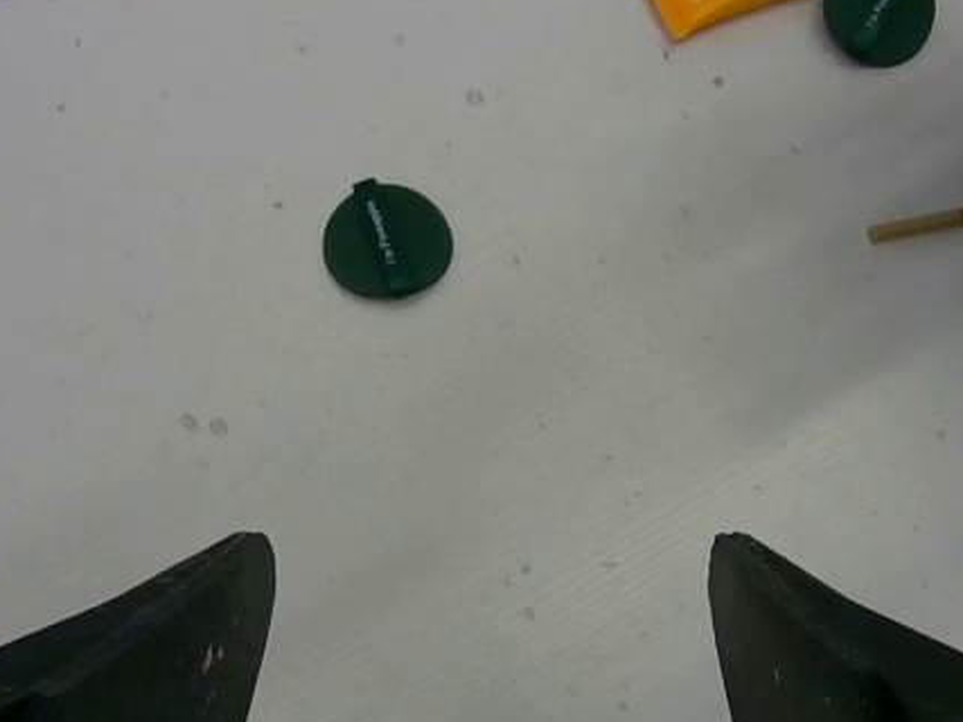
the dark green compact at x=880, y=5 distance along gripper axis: 31.5 cm.
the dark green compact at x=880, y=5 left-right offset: Right 16.4 cm.
